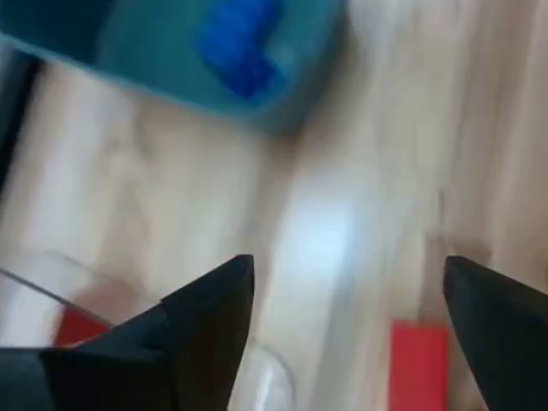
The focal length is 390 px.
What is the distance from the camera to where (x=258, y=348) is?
252mm

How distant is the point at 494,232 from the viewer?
0.722ft

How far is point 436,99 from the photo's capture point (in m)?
0.240

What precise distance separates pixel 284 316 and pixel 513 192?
6.33 inches

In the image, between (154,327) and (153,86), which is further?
(153,86)

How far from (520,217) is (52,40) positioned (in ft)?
1.057

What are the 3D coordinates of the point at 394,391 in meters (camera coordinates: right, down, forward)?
(0.063, 0.097, 0.198)

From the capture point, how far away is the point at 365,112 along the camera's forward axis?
0.830 ft

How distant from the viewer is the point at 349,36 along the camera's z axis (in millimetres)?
263

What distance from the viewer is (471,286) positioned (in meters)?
0.085

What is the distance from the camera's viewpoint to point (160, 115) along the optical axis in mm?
298

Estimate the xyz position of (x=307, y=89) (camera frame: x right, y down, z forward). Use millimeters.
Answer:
(20, -67, 226)

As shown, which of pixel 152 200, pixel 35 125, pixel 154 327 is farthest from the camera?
pixel 35 125

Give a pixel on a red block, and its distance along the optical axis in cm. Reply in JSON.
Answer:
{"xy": [418, 365], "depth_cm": 19.6}

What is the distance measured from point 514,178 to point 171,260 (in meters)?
0.230

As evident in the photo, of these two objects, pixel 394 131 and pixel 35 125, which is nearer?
pixel 394 131

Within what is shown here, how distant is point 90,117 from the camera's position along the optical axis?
0.316 metres

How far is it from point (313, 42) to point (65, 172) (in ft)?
0.725
